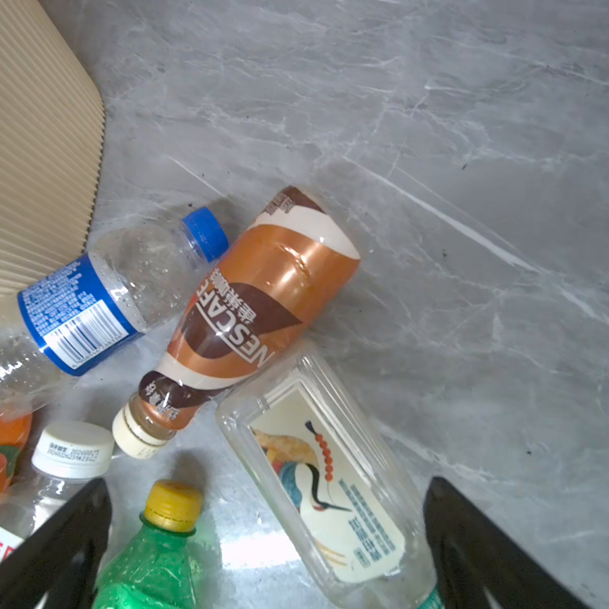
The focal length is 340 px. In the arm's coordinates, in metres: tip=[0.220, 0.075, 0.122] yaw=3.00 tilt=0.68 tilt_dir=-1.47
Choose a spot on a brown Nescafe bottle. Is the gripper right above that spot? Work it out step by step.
Brown Nescafe bottle: pixel (240, 311)
Where the gripper would land: (283, 453)
Offset right in the image ≈ -0.020 m
Offset up in the image ≈ 0.059 m
Image right, in the arm's axes = (cos(yaw), sin(yaw)) = (cos(3.00), sin(3.00)) = (-0.990, 0.141)
Image up, in the arm's axes = (-sin(yaw), cos(yaw)) = (-0.141, -0.990)
Move = offset right · image right + offset up · image up = -0.020 · (-0.990, 0.141) + 0.059 · (-0.141, -0.990) = (0.011, -0.061) m
Goal = tip + move = (0.220, 0.075) + (0.011, -0.061) = (0.231, 0.014) m
Length of the move = √(0.011² + (-0.061)²) = 0.062 m
Lined up (within 0.02 m)? 0.062 ≥ 0.02, so no
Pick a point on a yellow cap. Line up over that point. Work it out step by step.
Yellow cap: pixel (174, 506)
Where the gripper would land: (283, 453)
Offset right in the image ≈ -0.064 m
Offset up in the image ≈ -0.034 m
Image right, in the arm's axes = (cos(yaw), sin(yaw)) = (cos(3.00), sin(3.00)) = (-0.990, 0.141)
Image up, in the arm's axes = (-sin(yaw), cos(yaw)) = (-0.141, -0.990)
Move = offset right · image right + offset up · image up = -0.064 · (-0.990, 0.141) + (-0.034) · (-0.141, -0.990) = (0.068, 0.025) m
Goal = tip + move = (0.220, 0.075) + (0.068, 0.025) = (0.288, 0.100) m
Length of the move = √(0.068² + 0.025²) = 0.072 m
Lined up before moving (within 0.02 m)? 0.072 ≥ 0.02, so no
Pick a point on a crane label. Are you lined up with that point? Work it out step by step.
Crane label: pixel (326, 475)
Where the gripper would land: (283, 453)
Offset right in the image ≈ 0.017 m
Offset up in the image ≈ -0.007 m
Image right, in the arm's axes = (cos(yaw), sin(yaw)) = (cos(3.00), sin(3.00)) = (-0.990, 0.141)
Image up, in the arm's axes = (-sin(yaw), cos(yaw)) = (-0.141, -0.990)
Move = offset right · image right + offset up · image up = 0.017 · (-0.990, 0.141) + (-0.007) · (-0.141, -0.990) = (-0.016, 0.009) m
Goal = tip + move = (0.220, 0.075) + (-0.016, 0.009) = (0.204, 0.084) m
Length of the move = √((-0.016)² + 0.009²) = 0.018 m
Lined up (within 0.02 m)? 0.018 < 0.02, so yes
